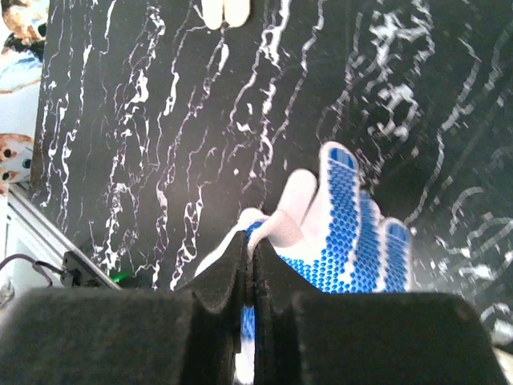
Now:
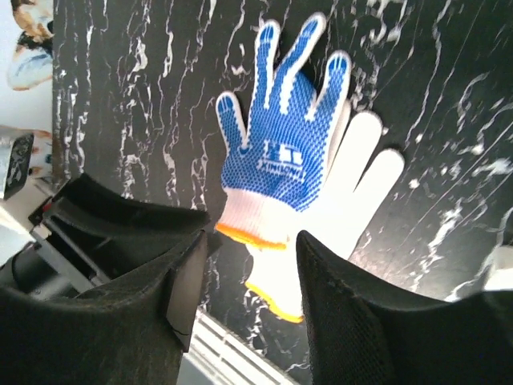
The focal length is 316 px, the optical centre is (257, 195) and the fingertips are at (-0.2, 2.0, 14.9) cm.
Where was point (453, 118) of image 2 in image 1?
[446, 220]
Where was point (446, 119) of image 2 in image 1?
[441, 220]
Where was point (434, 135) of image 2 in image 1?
[428, 231]
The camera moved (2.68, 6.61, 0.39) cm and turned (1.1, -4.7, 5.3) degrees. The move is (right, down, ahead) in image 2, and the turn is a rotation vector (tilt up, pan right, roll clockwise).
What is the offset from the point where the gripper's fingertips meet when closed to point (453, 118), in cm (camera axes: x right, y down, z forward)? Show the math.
Same point in image 1: (446, 220)
Lens distortion: small
Without the rotation = (446, 220) rotated by (-1.1, 4.7, -5.3) degrees = (485, 208)
Disparity in y = 208 - 118 = 90 px
Pixels from centre = 208 - 195 = 13 px
Depth = (focal length * move down - pixels from centre * move ahead) / disparity = (316 * 6.61 - 13 * 0.39) / 90 = (2088.76 - 5.07) / 90 = 2083.69 / 90 = 23.2 cm
Right of the camera ≈ 14.7 cm
Down from the camera ≈ -5.8 cm
From the fingertips = (right, down, depth) - fingertips = (14.7, -5.8, 23.2) - (-0.2, 2.0, 14.9) = (14.9, -7.8, 8.3) cm
Between the fingers? no
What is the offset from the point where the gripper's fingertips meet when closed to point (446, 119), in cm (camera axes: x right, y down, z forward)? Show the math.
Same point in image 1: (441, 220)
Lens distortion: small
Without the rotation = (441, 220) rotated by (-1.1, 4.7, -5.3) degrees = (480, 208)
Disparity in y = 208 - 119 = 89 px
Pixels from centre = 208 - 195 = 13 px
Depth = (focal length * move down - pixels from centre * move ahead) / disparity = (316 * 6.61 - 13 * 0.39) / 89 = (2088.76 - 5.07) / 89 = 2083.69 / 89 = 23.4 cm
Right of the camera ≈ 14.2 cm
Down from the camera ≈ -5.7 cm
From the fingertips = (right, down, depth) - fingertips = (14.2, -5.7, 23.4) - (-0.2, 2.0, 14.9) = (14.4, -7.7, 8.5) cm
Between the fingers? no
